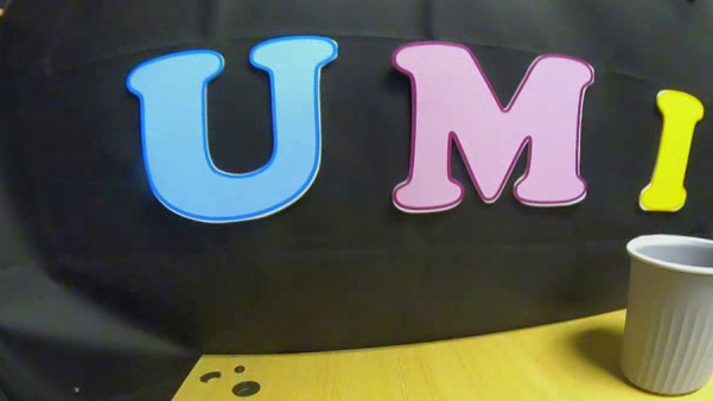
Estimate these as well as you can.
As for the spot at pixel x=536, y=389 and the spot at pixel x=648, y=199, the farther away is the spot at pixel x=648, y=199.
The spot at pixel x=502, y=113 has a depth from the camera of 510 millimetres.
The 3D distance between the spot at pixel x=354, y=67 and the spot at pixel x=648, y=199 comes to 563 millimetres.
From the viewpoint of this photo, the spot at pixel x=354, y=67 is 500 millimetres away.
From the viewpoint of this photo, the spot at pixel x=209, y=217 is 537 millimetres away.
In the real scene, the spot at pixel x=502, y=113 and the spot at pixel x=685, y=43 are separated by 458 millimetres, point to point.
